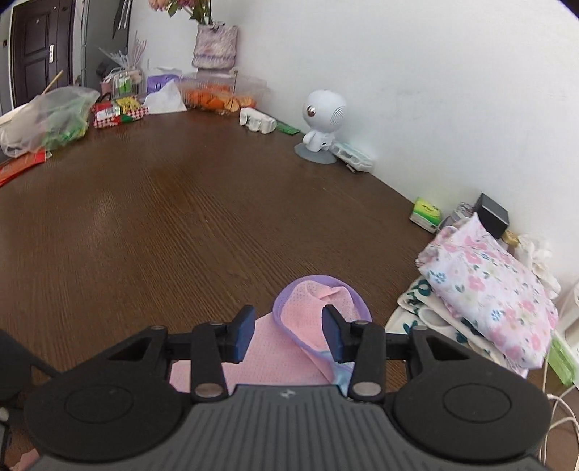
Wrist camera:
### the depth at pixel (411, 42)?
13.0 inches

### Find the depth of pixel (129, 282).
9.1 inches

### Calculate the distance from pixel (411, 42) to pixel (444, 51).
2.5 inches

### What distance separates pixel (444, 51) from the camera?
11.7 inches

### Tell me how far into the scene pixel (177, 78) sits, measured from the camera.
23.6 inches

